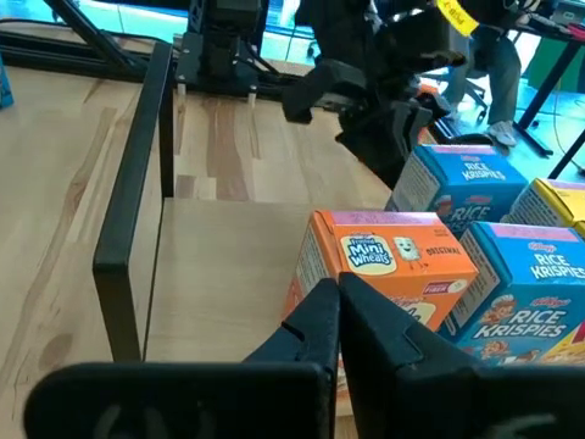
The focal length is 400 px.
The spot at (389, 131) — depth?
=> 311 millimeters
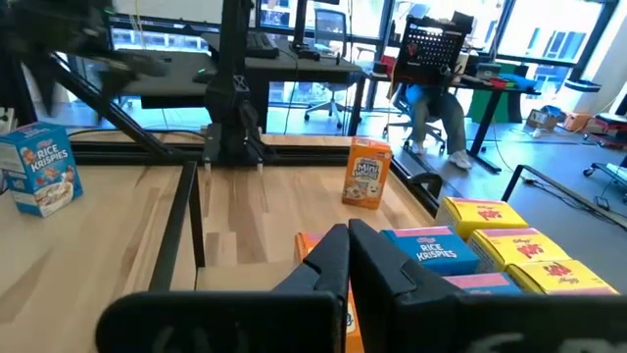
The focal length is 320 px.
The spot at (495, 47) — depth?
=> 4060 millimeters
